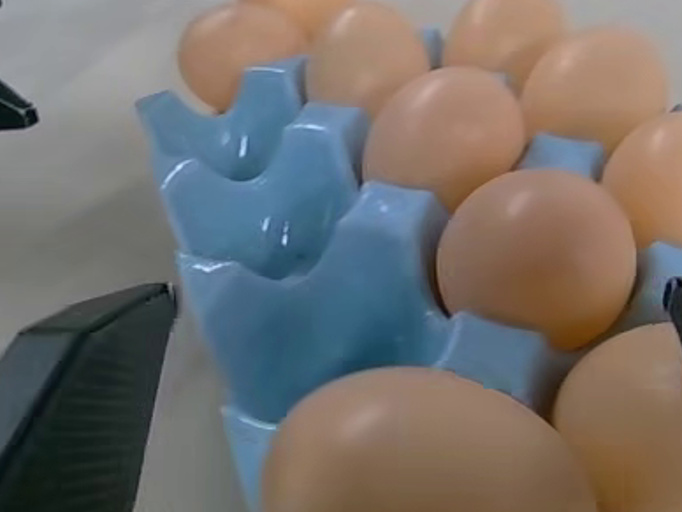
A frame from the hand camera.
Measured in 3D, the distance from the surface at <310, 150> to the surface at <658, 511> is 0.129 meters.
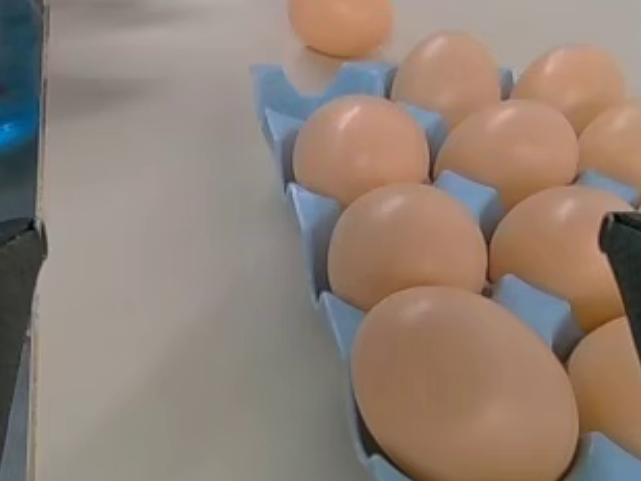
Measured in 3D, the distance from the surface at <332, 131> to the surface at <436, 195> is 0.042 meters.
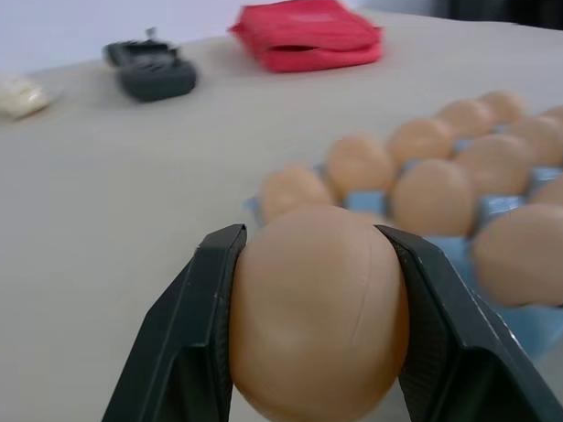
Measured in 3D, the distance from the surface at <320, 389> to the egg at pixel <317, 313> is 0.013 meters.
